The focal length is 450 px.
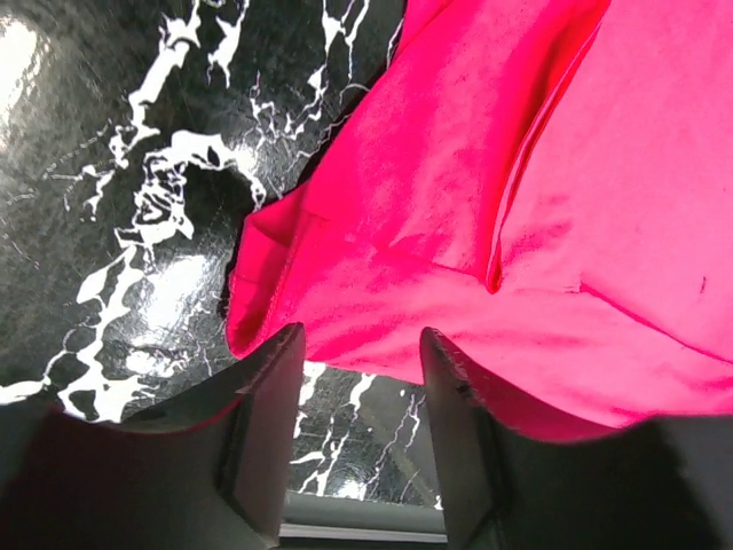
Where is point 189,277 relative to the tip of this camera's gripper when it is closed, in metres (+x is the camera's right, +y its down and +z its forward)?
(-0.074, -0.020, 0.040)

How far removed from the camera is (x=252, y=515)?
8.5 cm

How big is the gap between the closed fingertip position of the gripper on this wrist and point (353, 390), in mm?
114

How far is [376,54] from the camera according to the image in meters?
0.19

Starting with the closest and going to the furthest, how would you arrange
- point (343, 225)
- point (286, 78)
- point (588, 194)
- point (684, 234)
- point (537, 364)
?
point (286, 78) < point (343, 225) < point (588, 194) < point (537, 364) < point (684, 234)

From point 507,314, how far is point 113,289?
0.21 metres

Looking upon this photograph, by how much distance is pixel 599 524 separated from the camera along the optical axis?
0.137 ft

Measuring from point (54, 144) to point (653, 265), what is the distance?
0.38 metres

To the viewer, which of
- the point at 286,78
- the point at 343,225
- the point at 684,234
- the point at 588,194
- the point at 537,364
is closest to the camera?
the point at 286,78

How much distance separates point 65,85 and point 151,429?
140 mm

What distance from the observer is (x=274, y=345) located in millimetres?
121

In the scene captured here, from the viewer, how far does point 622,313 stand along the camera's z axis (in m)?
0.33

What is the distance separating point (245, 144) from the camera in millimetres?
179

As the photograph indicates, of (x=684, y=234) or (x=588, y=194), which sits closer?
(x=588, y=194)

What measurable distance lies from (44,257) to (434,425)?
15.1cm

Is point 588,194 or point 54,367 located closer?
point 54,367

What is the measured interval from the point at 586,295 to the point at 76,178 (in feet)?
0.96

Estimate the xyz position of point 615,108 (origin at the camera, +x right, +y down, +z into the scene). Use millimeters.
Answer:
(147, -102, 263)

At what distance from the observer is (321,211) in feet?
0.64

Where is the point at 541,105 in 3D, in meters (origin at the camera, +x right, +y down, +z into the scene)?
(0.089, -0.089, 0.229)

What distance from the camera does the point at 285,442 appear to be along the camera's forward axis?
11.6cm

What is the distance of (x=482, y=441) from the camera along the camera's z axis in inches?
2.76

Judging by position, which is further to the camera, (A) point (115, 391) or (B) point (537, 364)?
(B) point (537, 364)

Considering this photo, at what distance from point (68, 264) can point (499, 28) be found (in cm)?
20.7

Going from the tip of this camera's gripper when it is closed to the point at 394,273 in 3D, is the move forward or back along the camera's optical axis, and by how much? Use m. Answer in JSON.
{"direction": "forward", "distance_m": 0.076}

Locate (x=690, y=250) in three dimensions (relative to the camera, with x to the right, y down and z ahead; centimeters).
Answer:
(26.1, -2.3, 35.8)

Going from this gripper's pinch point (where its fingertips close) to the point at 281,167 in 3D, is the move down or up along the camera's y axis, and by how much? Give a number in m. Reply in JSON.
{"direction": "up", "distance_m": 0.067}
